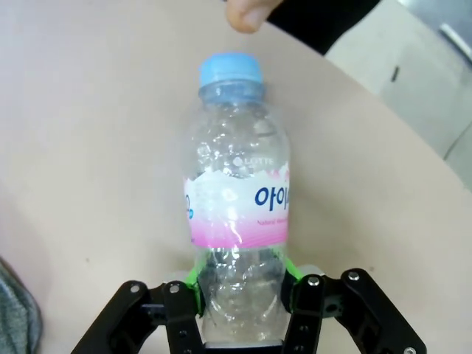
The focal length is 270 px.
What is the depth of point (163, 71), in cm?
16.6
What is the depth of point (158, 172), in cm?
16.7
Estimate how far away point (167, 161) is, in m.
0.166
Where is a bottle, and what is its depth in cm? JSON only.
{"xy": [237, 177], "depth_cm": 10.8}
